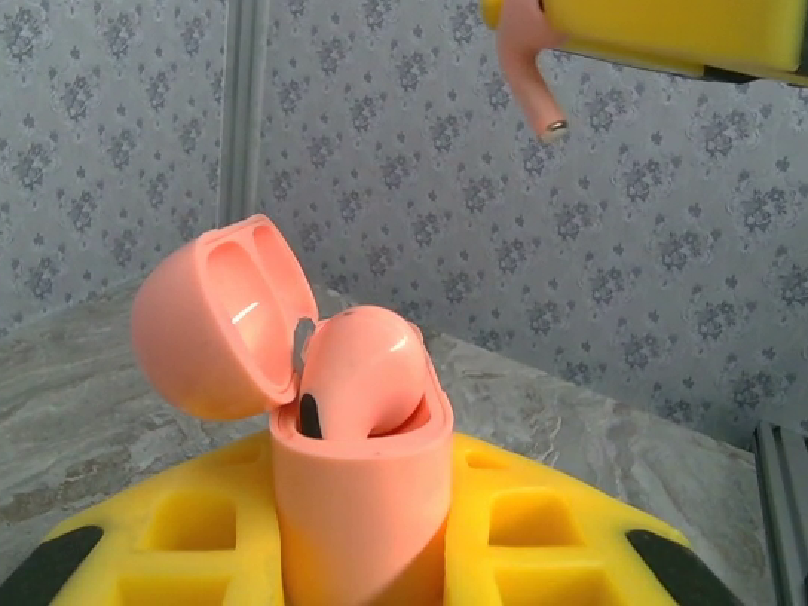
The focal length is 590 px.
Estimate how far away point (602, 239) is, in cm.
66.9
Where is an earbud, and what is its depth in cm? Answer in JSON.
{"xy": [367, 357], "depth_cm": 6.7}
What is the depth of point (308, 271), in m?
0.89
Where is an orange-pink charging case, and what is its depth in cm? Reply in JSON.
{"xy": [364, 501], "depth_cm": 5.9}
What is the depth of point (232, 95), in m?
0.83
